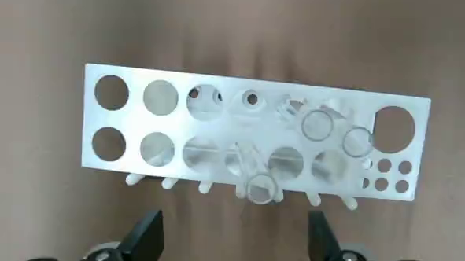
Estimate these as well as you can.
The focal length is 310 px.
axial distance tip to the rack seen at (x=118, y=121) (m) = 0.045
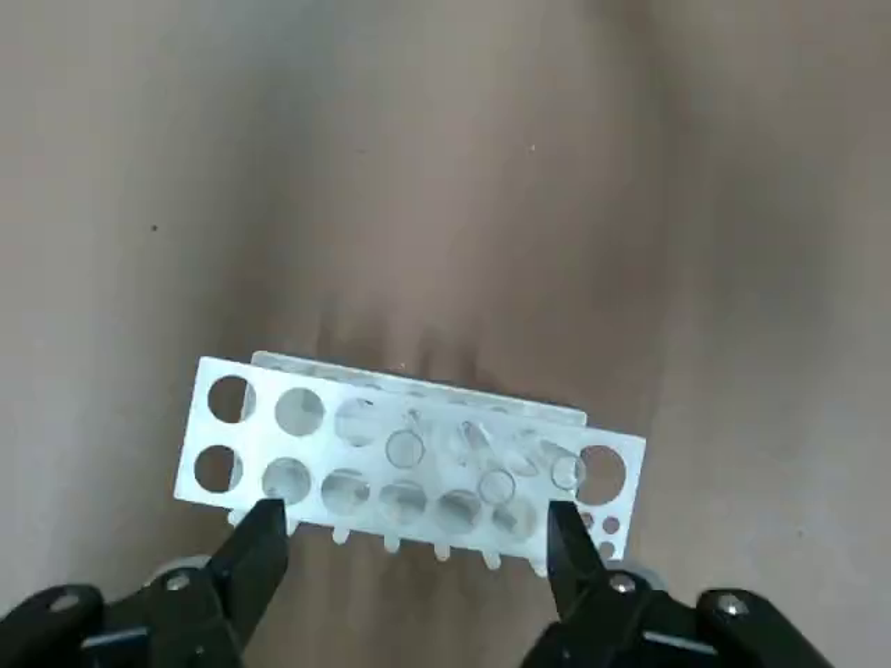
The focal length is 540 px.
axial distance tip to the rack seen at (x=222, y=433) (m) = 0.096
